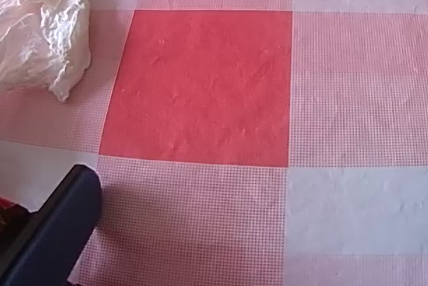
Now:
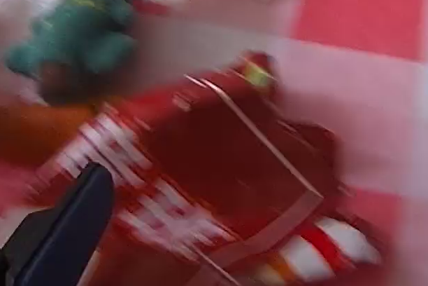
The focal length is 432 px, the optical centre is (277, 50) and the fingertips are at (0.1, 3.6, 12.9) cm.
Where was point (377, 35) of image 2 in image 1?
[216, 133]
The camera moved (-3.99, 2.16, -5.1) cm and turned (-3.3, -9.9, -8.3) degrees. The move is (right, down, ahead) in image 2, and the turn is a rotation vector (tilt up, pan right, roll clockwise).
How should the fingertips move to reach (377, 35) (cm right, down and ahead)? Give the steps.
In image 1: (216, 133)
Lens distortion: small
Without the rotation = (216, 133) rotated by (3.3, 9.9, 8.3) degrees = (282, 103)
Disparity in x = 282 - 377 = -95 px
Pixels from centre = 282 - 277 = 5 px
Depth = (focal length * move right - pixels from centre * move ahead) / disparity = (432 * (-3.99) - 5 * (-5.1)) / (-95) = (-1723.68 - (-25.5)) / (-95) = -1698.18 / (-95) = 17.9 cm
Right of the camera = (x - centre x) * depth / focal length = (377 - 277) * 17.9 / 432 = 4.1 cm
Down from the camera = (y - centre y) * depth / focal length = (35 - 50) * 17.9 / 432 = -0.6 cm
From the fingertips = (right, down, depth) - fingertips = (4.1, -0.6, 17.9) - (0.1, 3.6, 12.9) = (4.0, -4.2, 5.0) cm
Would closing now pinch that exact spot? no
